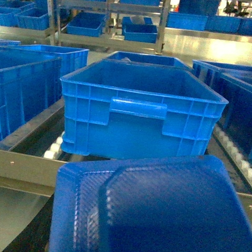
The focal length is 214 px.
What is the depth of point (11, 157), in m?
0.43
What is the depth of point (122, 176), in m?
0.08
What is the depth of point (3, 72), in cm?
45.9
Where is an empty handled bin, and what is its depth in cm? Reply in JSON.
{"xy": [140, 113], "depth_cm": 39.4}
